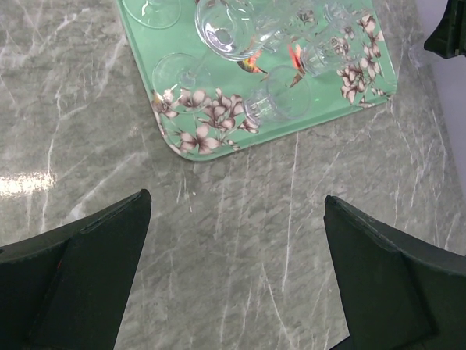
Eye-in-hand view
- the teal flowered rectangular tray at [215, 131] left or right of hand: left
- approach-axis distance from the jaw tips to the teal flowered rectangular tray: 0.188 meters
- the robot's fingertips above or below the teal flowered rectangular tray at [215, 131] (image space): below
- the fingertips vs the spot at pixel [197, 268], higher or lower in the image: higher
